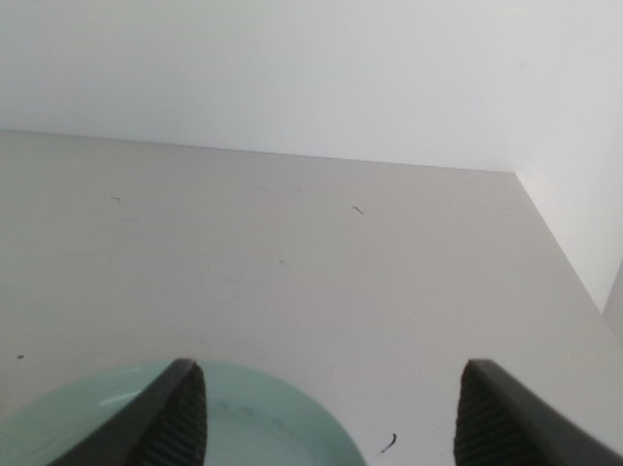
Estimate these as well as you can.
1. How far must the arm move sideways so the gripper is aligned with the mint green bowl at (279, 437)?
1. right: 20 mm
2. left: 20 mm
2. left: 20 mm
2. Distance the end effector must still advance to draw level with the mint green bowl at (279, 437)?
1. 154 mm
2. 282 mm
1. 154 mm
3. Based on the wrist camera, what up or down move of the end effector aligns it with the mint green bowl at (279, 437)?
1. up: 132 mm
2. down: 132 mm
2. down: 132 mm
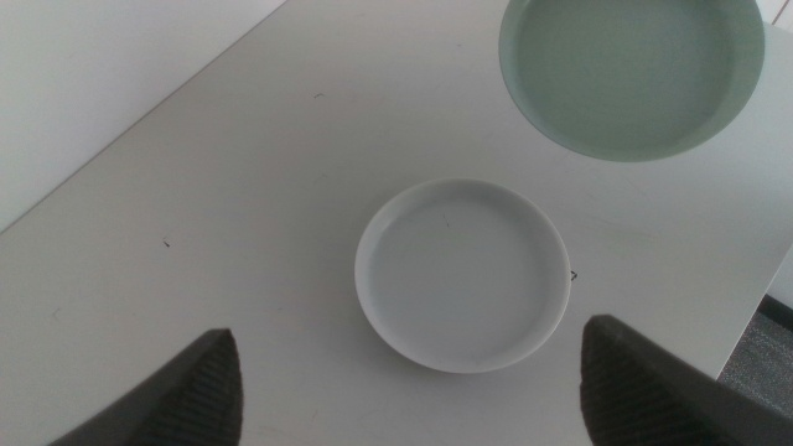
4. How far must the arm move sideways so the gripper is aligned with the mint green bowl at (632, 72)?
1. right: 177 mm
2. left: 177 mm
1. right: 177 mm
5. Distance the end effector must still advance to draw level with the mint green bowl at (632, 72)?
1. 701 mm
2. 343 mm
2. 343 mm
6. Based on the wrist camera, what up or down move of the end effector aligns it with the mint green bowl at (632, 72)?
1. down: 26 mm
2. up: 26 mm
2. up: 26 mm
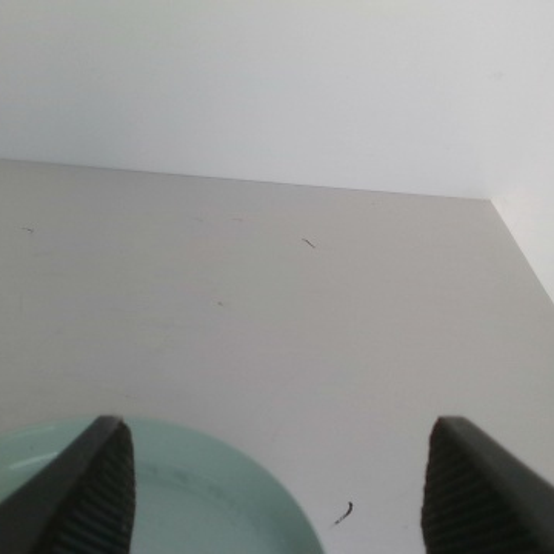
7. How far must the arm move sideways so the gripper is aligned with the mint green bowl at (214, 505)?
1. right: 22 mm
2. left: 22 mm
2. left: 22 mm
8. Distance the end effector must still advance to draw level with the mint green bowl at (214, 505)?
1. 293 mm
2. 155 mm
2. 155 mm
9. Based on the wrist camera, what up or down move of the end effector aligns it with the mint green bowl at (214, 505)?
1. down: 132 mm
2. up: 132 mm
1. down: 132 mm
